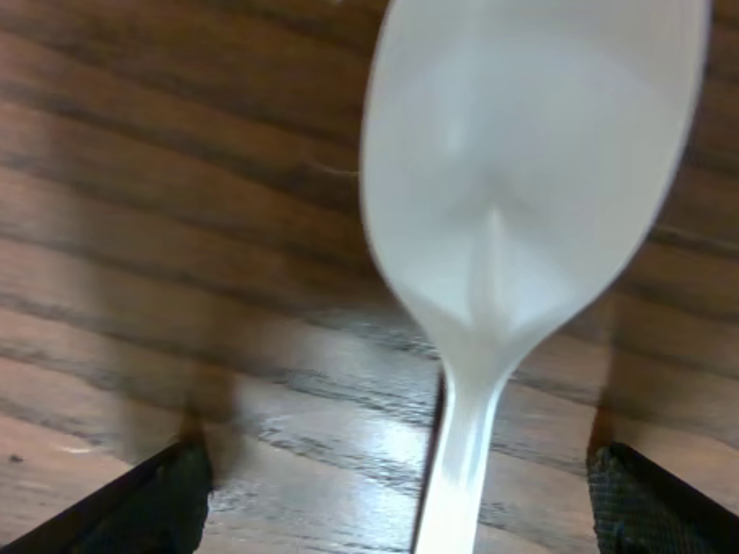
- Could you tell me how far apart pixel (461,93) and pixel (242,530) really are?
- 0.088 meters
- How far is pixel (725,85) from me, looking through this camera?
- 0.069 meters
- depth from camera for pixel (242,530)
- 0.102 meters
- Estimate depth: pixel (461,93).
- 0.067 meters
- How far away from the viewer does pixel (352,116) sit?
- 0.072 meters
